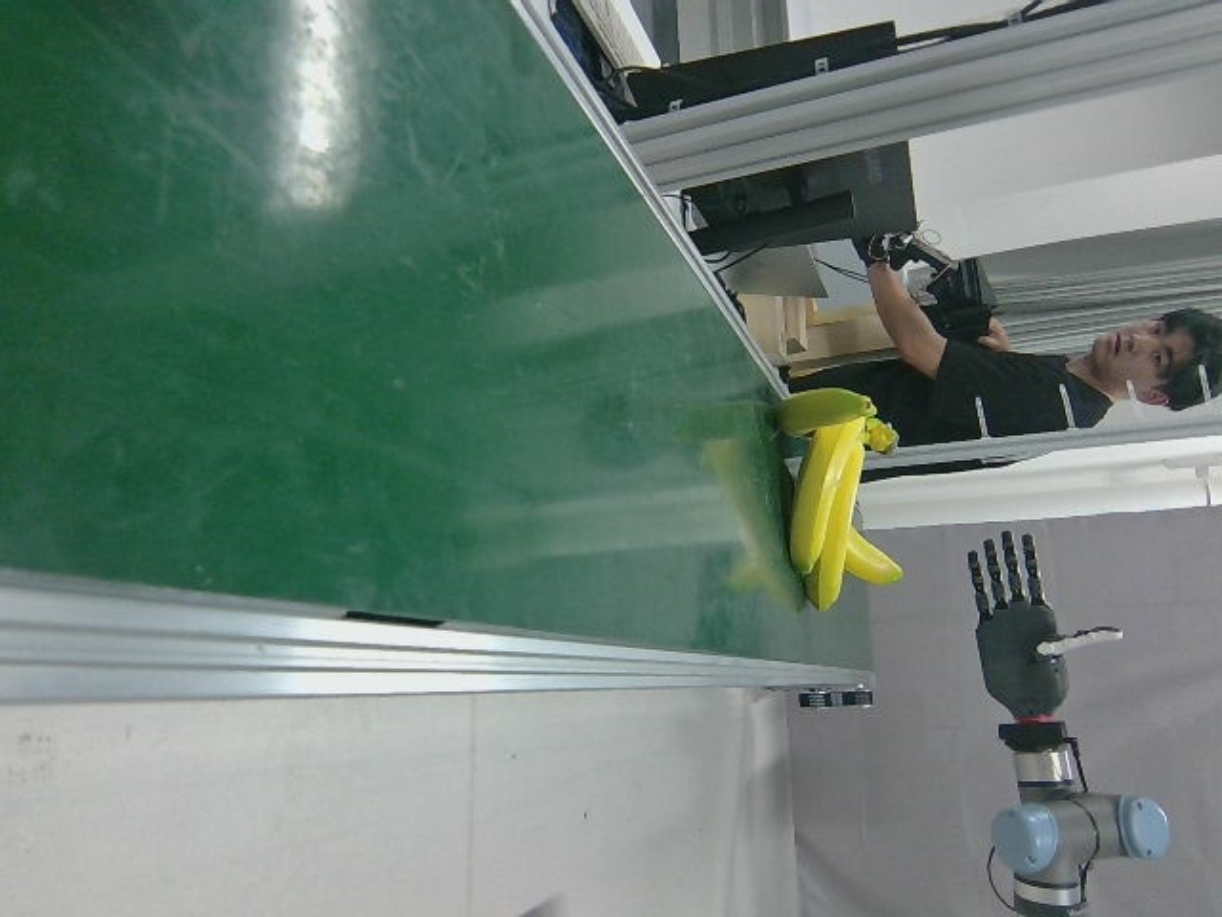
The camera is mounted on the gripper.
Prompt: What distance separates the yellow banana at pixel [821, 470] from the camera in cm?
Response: 82.8

